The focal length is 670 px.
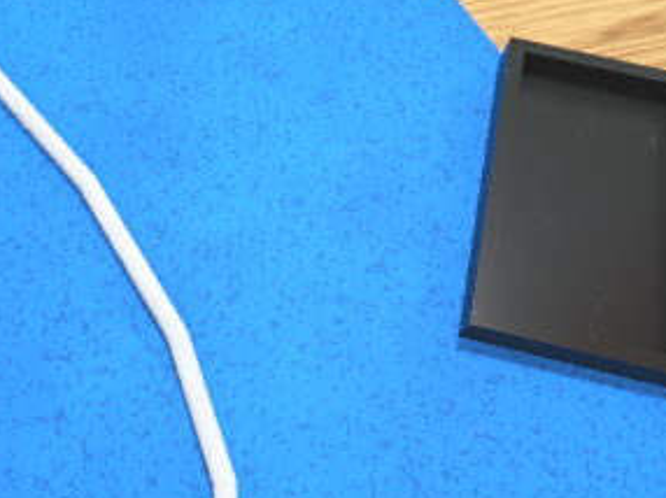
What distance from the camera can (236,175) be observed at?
23.4 centimetres

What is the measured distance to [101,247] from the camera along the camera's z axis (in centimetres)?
21.6

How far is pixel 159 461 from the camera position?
18.9 centimetres

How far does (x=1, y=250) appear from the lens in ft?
0.692

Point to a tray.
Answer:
[594,217]

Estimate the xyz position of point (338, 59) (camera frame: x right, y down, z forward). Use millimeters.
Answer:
(1, -72, 261)

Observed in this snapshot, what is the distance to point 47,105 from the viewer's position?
0.777 ft

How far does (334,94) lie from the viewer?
25.4cm

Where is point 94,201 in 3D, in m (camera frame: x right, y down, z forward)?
(-0.079, -0.016, 0.216)

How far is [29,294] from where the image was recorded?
206mm

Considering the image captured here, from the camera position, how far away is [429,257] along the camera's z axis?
22.9 centimetres
